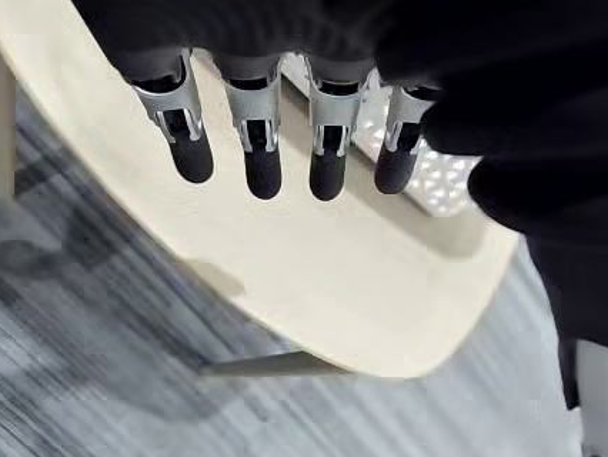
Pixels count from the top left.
the surface at (443, 384) z-depth: 75.6 centimetres
straight-line distance the surface at (398, 167) to the surface at (9, 249): 52.5 centimetres
distance from the surface at (27, 200) to the surface at (363, 302): 46.9 centimetres
the surface at (9, 249) distance from lens: 52.1 centimetres
the surface at (347, 447) ↔ the surface at (443, 384) distance: 22.3 centimetres
far object the surface at (351, 427) vs the surface at (363, 302): the surface at (351, 427)
